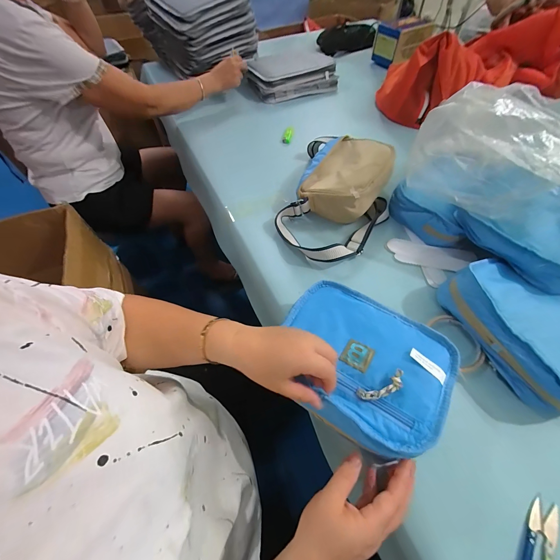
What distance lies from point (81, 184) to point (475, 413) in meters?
1.087

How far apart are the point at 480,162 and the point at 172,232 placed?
0.957 meters

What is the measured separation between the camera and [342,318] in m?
0.380

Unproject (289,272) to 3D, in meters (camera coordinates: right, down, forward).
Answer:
(0.020, -0.015, 0.532)

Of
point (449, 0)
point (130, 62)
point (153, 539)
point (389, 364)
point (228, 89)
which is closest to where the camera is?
point (153, 539)

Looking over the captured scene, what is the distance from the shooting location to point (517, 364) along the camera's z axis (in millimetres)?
346

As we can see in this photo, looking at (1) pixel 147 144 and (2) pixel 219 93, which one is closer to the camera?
(2) pixel 219 93

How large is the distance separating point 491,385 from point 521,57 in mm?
929

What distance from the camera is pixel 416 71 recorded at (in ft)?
2.334

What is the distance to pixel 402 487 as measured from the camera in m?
0.271

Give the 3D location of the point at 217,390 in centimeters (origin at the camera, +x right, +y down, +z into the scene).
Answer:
(-13.0, 23.0, 54.5)

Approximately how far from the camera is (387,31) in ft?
3.145

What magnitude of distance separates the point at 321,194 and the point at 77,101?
67.2 centimetres

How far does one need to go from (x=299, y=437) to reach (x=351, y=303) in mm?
305

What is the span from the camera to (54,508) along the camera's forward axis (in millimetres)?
159

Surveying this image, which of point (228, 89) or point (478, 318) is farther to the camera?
point (228, 89)

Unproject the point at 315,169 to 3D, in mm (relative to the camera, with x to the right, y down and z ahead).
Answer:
(77, -240, 569)

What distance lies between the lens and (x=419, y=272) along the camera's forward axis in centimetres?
49.0

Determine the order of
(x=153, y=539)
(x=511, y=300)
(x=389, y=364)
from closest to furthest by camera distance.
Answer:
(x=153, y=539) < (x=389, y=364) < (x=511, y=300)

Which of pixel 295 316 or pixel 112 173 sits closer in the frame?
pixel 295 316

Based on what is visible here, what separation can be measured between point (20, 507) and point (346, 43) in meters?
1.597

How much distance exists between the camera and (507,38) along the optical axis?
2.408ft

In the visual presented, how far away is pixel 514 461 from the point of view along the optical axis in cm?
32.5
